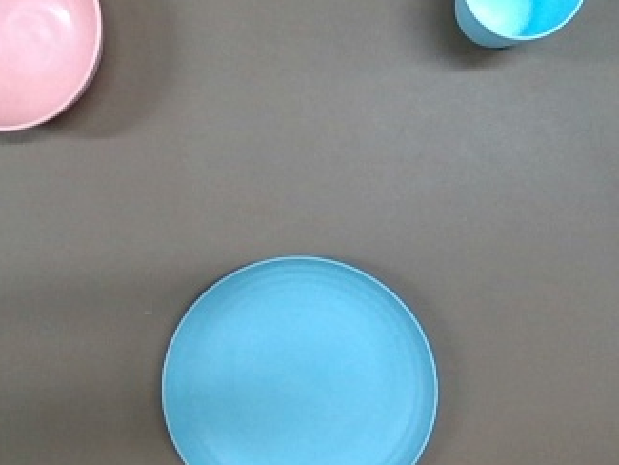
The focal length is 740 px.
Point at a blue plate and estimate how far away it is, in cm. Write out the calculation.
Location: (299, 374)
Edge pixels: (162, 390), (437, 390)
Span in pixels = 437 - 162 = 275 px
Actual span: about 20.3 cm
Depth = focal length * actual span / span in pixels = 740 * 20.3 / 275 = 54.6 cm
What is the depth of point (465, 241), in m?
0.537
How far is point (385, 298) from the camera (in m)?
0.539
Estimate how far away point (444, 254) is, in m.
0.539
